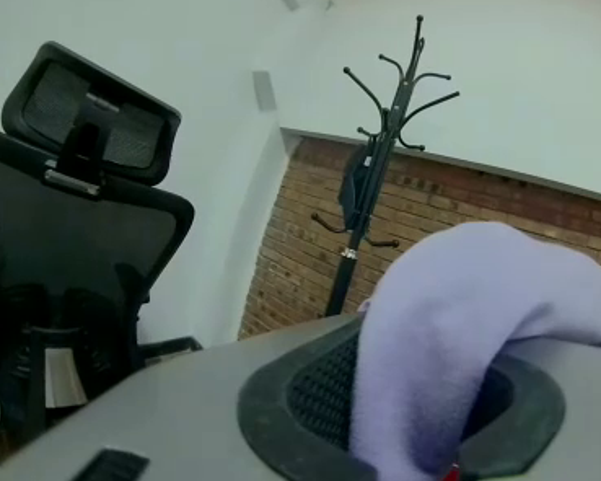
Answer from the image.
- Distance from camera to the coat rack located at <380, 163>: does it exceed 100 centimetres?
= No.
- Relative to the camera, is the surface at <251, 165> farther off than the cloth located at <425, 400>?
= Yes.
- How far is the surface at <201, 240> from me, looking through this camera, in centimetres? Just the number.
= 134.4
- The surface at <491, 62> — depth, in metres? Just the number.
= 0.647
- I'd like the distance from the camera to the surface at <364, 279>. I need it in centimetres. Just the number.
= 111.2
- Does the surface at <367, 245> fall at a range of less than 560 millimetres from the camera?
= No.
